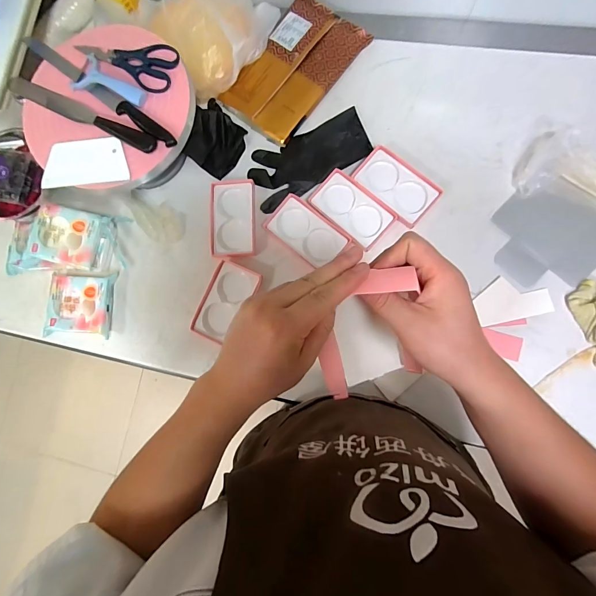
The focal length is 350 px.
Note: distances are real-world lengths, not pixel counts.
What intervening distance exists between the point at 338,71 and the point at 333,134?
0.123 m

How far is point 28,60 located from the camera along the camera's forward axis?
61.2 centimetres

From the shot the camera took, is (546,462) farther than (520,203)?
No

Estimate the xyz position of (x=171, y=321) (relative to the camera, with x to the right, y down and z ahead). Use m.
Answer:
(-0.237, 0.043, 0.643)

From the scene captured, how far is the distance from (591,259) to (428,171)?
0.306 metres

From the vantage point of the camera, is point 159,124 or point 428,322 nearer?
point 428,322

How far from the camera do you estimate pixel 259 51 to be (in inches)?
25.75

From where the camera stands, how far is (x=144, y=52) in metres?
0.551

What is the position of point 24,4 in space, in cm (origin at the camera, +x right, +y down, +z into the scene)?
(-49.9, -53.6, 59.3)

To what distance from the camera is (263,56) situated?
25.97 inches

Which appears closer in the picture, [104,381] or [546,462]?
[546,462]

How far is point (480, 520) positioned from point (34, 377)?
1855 millimetres

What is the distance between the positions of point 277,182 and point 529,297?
48.6cm

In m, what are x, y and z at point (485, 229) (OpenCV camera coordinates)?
(0.334, -0.124, 0.637)

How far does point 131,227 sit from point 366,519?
639 mm

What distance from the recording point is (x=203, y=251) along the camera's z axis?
64.8cm

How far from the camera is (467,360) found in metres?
0.279

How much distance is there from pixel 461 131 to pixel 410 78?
0.139m

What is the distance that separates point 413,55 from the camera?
653 mm

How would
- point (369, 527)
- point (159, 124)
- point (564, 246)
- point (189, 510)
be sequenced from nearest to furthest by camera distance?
point (369, 527) → point (189, 510) → point (159, 124) → point (564, 246)

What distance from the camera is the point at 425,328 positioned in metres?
0.281

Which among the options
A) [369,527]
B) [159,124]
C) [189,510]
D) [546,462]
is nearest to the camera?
[369,527]

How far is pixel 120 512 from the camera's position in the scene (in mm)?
307
